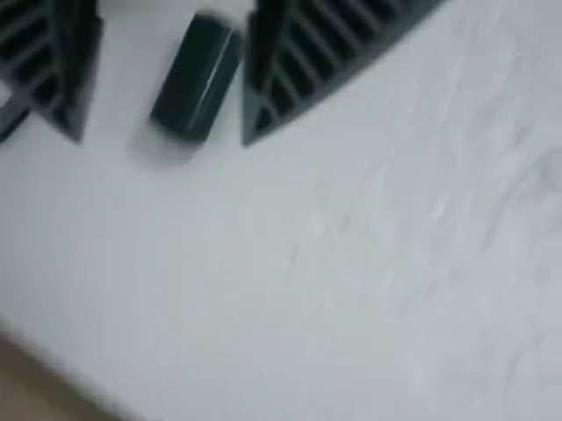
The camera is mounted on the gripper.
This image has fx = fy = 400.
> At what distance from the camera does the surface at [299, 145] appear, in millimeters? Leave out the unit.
242
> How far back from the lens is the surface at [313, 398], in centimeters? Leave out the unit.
25.1
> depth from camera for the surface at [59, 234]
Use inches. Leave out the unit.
9.5
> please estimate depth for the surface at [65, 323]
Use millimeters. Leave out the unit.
243
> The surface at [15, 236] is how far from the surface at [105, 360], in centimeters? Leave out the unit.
9.3
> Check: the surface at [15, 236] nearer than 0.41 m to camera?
yes
